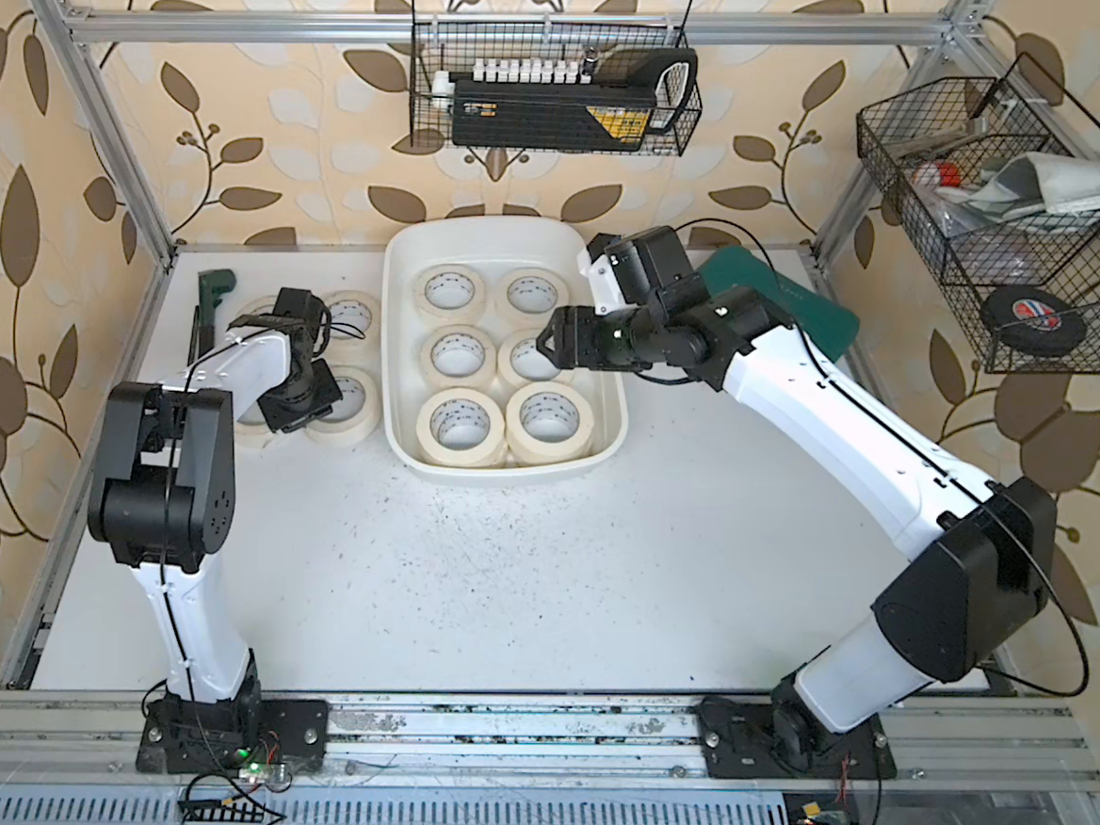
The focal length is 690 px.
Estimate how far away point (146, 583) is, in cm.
55.6
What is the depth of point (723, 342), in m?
0.556
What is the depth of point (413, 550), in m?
0.894
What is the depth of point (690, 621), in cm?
83.8
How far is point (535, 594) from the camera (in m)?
0.856
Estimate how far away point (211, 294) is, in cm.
115.4
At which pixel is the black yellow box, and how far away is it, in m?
(616, 105), 0.845 m
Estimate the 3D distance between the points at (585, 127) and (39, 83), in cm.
72.4
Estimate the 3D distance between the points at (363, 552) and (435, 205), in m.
0.588
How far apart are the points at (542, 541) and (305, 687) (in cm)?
33.6
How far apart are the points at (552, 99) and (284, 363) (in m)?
0.451
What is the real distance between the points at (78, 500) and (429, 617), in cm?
53.5
